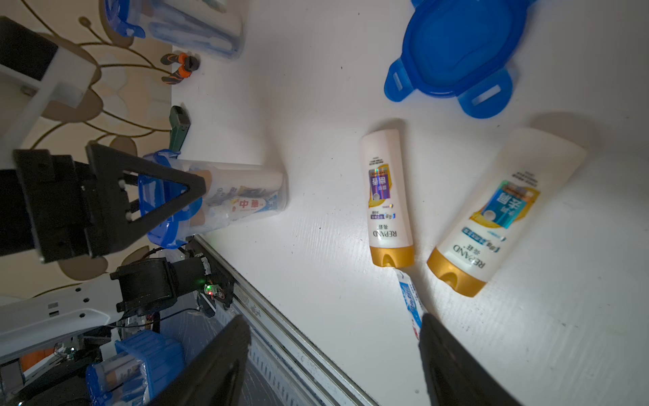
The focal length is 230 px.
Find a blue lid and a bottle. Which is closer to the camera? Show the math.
Blue lid: pixel (463, 36), depth ≈ 17.2 cm
Bottle: pixel (537, 161), depth ≈ 14.0 cm
Depths: 14.0 < 17.2
Closer to the camera: bottle
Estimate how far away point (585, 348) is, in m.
0.153
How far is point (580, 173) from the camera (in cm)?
14.7
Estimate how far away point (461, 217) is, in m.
0.172
